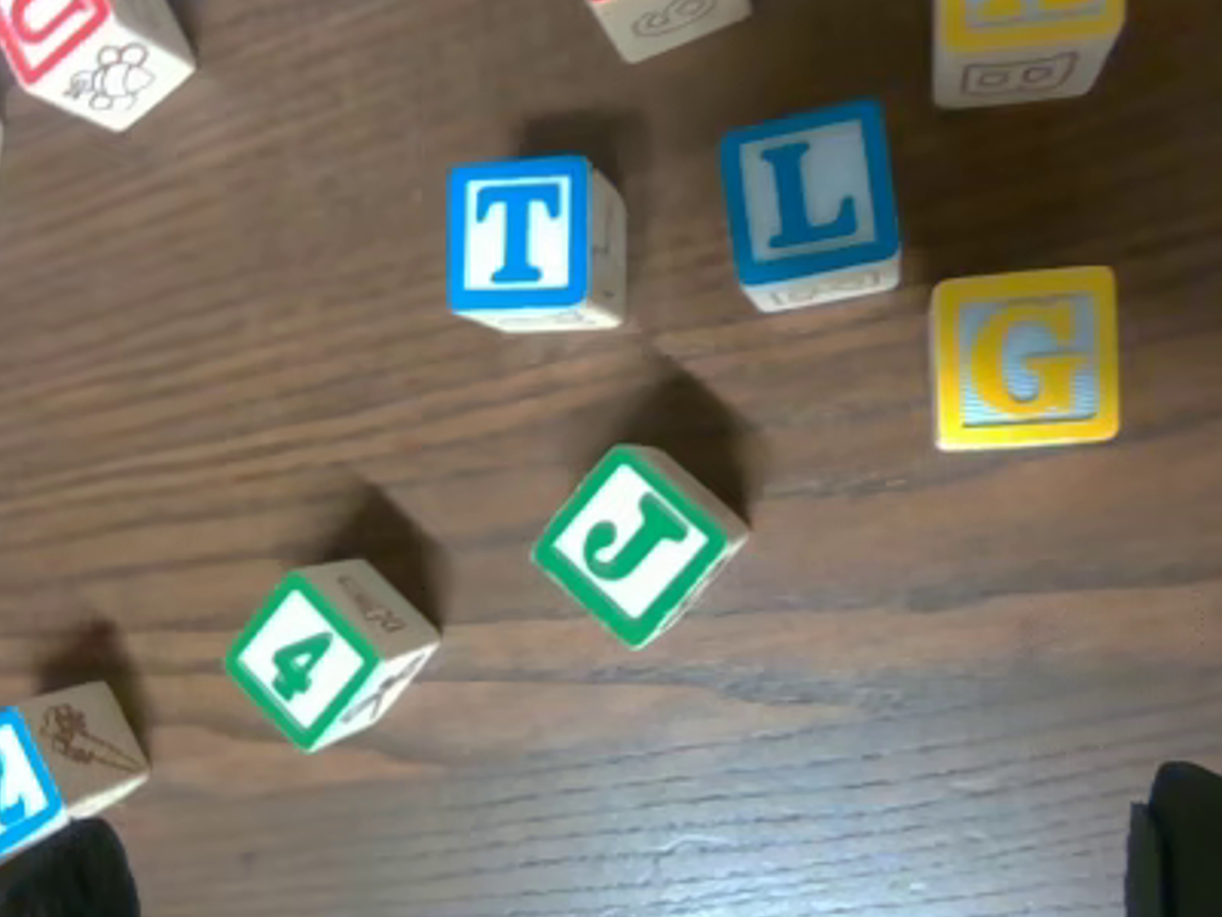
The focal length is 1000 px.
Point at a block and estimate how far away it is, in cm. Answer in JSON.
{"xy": [640, 539], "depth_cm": 19.4}
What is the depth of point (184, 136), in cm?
25.5
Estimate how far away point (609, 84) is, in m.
0.22
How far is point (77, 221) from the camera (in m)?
0.27
